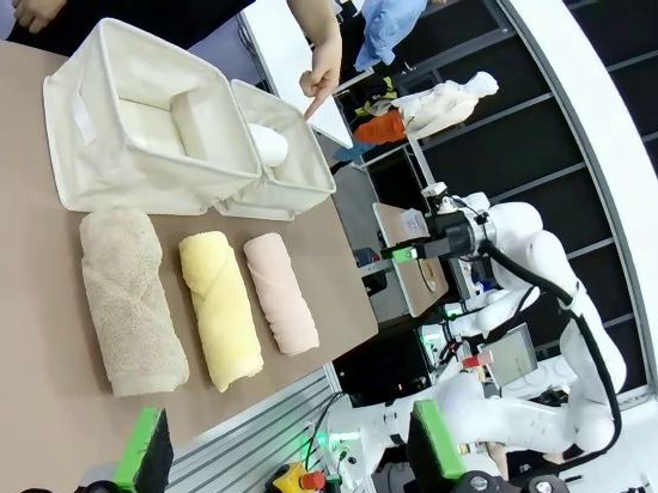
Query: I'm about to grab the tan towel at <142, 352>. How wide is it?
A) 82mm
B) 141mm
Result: A)
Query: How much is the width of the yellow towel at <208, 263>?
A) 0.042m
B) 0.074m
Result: B)
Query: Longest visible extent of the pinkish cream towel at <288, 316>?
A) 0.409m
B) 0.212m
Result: B)
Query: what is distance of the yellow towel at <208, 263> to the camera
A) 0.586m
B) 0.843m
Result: A)
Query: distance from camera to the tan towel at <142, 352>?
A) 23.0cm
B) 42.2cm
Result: B)
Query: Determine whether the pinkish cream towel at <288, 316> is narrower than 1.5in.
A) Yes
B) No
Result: B)
